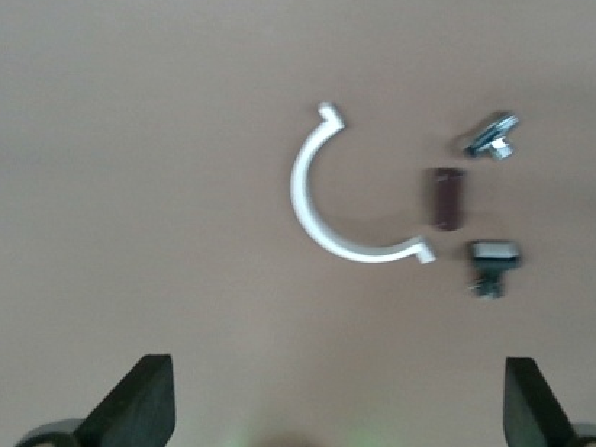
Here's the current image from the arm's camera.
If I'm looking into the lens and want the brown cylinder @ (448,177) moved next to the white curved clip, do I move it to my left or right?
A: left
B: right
B
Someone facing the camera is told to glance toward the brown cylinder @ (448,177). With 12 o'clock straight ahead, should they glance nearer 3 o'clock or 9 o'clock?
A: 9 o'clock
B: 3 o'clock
A
